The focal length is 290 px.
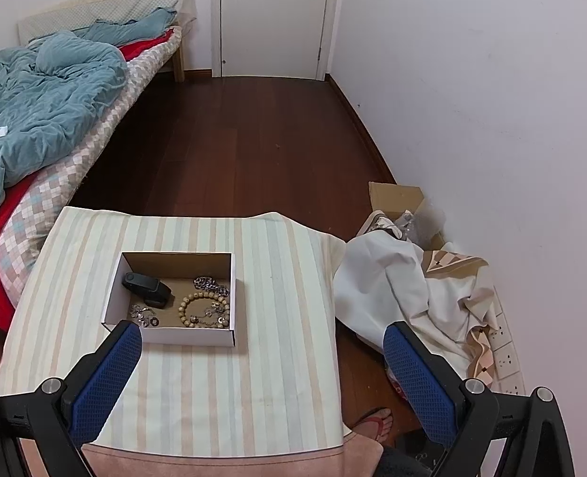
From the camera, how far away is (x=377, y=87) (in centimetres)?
139.9

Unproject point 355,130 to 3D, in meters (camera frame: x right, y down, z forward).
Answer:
(0.411, -0.692, 1.767)

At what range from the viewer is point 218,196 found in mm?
1224

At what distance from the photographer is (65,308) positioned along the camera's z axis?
0.377 meters

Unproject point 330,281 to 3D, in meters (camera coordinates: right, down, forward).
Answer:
(0.068, 0.078, 0.526)

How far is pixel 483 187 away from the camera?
737 mm

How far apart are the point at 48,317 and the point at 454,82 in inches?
50.10

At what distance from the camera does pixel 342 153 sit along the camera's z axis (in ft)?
5.135

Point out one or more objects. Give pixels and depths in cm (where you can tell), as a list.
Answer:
- sandal [375, 425]: 67.7 cm
- striped tablecloth [278, 297]: 46.2 cm
- wooden bead bracelet [203, 307]
- black case [147, 286]: 38.4 cm
- shallow white cardboard box [170, 335]: 34.9 cm
- silver chain [211, 284]

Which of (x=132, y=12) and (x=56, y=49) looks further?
(x=132, y=12)

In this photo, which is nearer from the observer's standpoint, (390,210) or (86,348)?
(86,348)

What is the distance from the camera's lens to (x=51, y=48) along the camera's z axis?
797mm

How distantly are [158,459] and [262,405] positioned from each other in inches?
6.59

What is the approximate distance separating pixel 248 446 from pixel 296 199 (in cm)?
106.4

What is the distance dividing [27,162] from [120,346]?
712mm

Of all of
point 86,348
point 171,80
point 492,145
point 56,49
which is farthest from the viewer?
point 171,80

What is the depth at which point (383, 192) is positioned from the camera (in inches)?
40.11

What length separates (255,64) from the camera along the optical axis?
208.2cm
